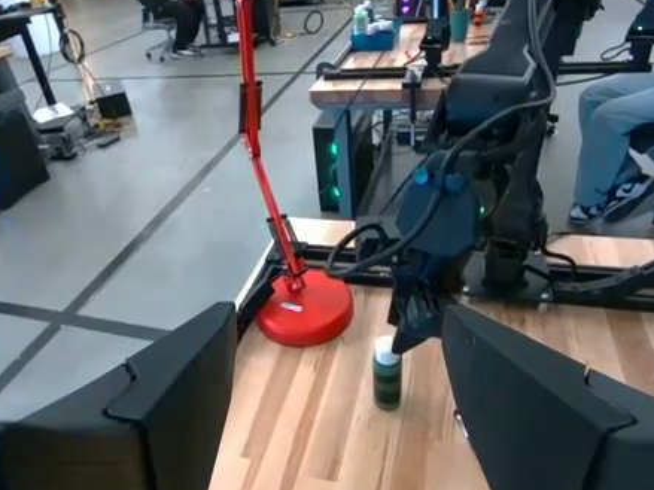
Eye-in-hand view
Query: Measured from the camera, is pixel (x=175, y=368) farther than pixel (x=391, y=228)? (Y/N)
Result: N
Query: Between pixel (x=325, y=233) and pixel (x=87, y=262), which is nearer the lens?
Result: pixel (x=325, y=233)
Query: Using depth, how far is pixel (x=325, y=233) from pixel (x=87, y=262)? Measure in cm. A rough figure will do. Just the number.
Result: 232
